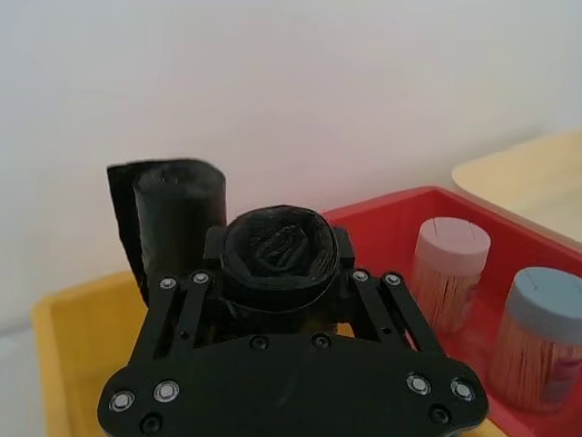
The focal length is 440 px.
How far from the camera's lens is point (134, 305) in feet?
0.964

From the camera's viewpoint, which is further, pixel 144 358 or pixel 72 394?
pixel 72 394

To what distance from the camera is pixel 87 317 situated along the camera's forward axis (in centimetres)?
28.1

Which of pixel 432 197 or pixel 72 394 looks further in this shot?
pixel 432 197

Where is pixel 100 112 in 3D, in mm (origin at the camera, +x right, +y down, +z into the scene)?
(-132, -73, 295)

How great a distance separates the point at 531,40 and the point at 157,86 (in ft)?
1.618

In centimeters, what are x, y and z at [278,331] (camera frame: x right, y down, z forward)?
(-0.4, 3.8, 14.9)

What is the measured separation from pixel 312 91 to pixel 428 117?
18.1cm

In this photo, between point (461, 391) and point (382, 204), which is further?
point (382, 204)

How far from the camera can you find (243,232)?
15.8cm

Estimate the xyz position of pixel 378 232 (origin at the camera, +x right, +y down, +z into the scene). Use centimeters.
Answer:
(8.5, 1.4, 43.0)

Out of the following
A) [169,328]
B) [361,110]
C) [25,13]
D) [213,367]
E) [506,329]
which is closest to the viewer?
[213,367]

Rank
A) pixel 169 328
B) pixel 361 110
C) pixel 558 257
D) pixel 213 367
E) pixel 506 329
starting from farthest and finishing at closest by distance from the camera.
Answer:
pixel 361 110
pixel 558 257
pixel 506 329
pixel 169 328
pixel 213 367

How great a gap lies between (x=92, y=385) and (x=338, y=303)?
0.207m

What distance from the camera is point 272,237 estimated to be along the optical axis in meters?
0.159

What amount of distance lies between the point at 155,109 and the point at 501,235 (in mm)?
319

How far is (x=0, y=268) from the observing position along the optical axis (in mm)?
308

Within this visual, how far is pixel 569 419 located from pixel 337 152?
0.929 ft

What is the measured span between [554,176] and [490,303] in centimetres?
32.8

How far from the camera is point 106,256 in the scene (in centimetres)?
34.5

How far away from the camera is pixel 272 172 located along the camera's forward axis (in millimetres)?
405

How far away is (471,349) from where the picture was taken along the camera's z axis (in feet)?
1.176

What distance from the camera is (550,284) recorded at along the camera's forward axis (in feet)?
0.964
